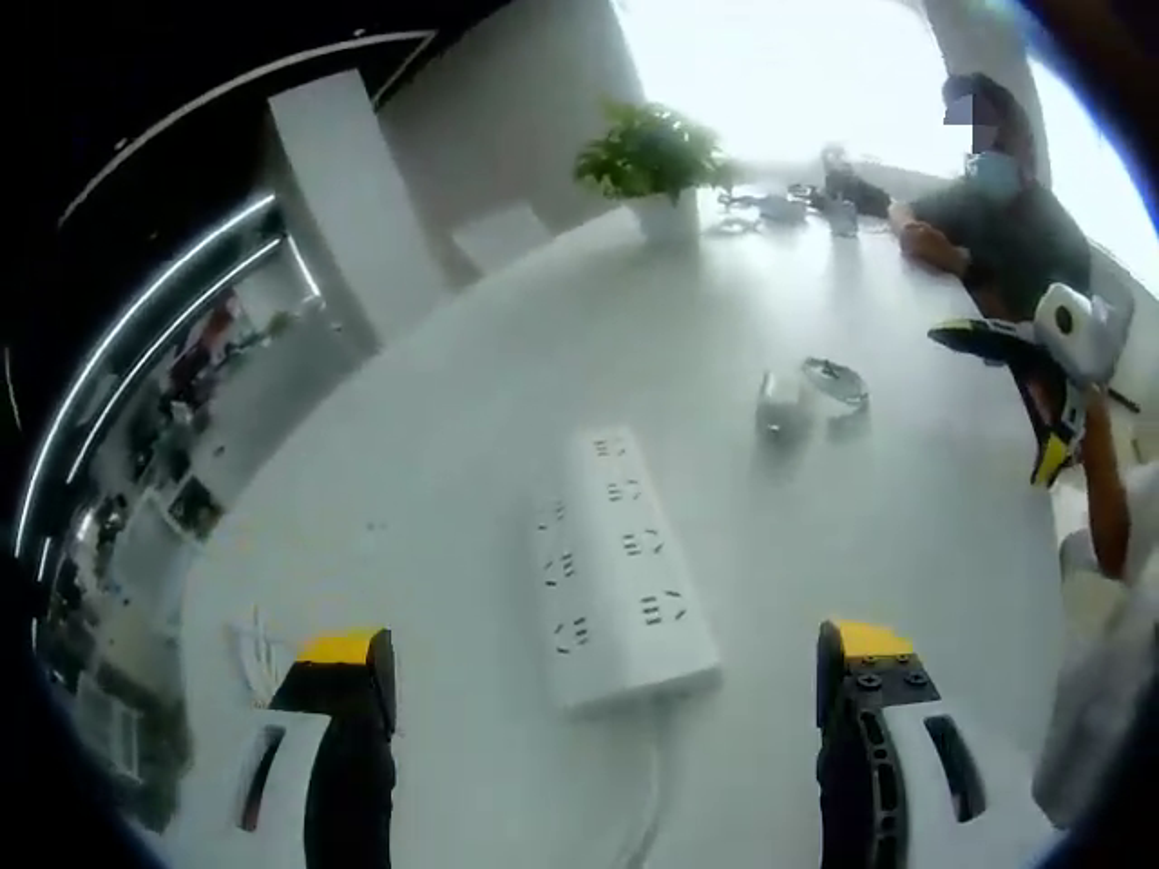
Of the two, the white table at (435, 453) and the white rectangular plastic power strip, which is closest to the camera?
white rectangular plastic power strip
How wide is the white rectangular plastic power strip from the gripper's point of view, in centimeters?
9.1
